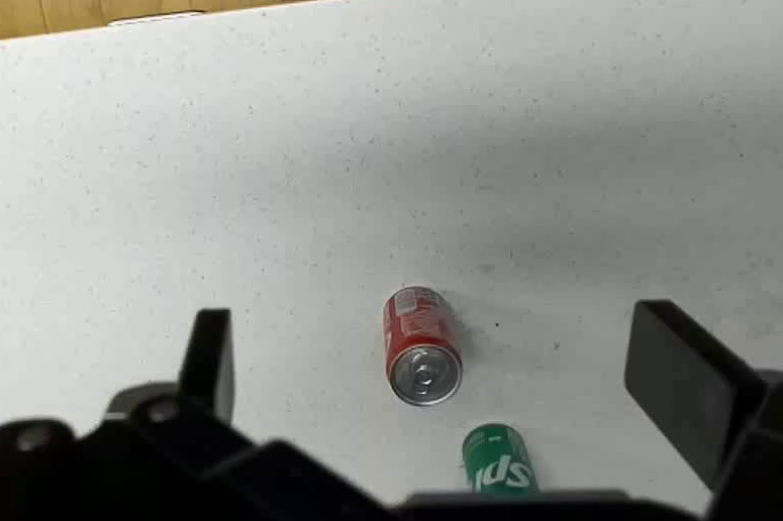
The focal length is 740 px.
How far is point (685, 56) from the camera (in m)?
0.550
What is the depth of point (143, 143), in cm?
60.9
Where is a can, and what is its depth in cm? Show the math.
Pixel: (421, 355)
Opposite edges: (386, 353), (453, 337)
Size in pixels = sqrt((453 - 386)**2 + (353 - 337)**2) = 69 px
Physical size ~ 5.1 cm
Distance = focal length * physical size / size in pixels = 740 * 5.1 / 69 = 54.7 cm
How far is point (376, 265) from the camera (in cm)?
63.1
